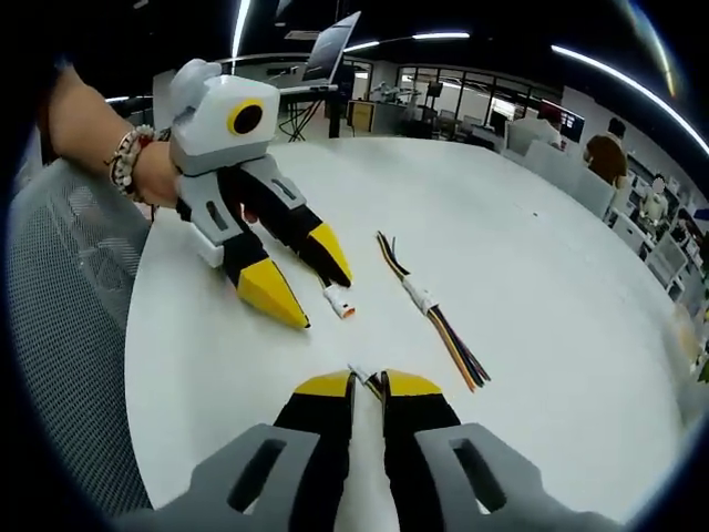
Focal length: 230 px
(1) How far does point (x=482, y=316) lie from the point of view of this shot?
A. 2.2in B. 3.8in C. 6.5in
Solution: C
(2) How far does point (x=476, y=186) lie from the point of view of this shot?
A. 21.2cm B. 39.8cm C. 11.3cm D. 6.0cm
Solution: B
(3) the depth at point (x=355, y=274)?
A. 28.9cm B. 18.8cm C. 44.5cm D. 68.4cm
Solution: B
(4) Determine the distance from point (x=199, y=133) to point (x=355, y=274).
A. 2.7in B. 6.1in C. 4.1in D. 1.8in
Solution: B
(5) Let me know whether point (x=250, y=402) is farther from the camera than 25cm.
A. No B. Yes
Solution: A
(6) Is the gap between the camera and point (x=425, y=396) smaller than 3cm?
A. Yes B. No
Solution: B
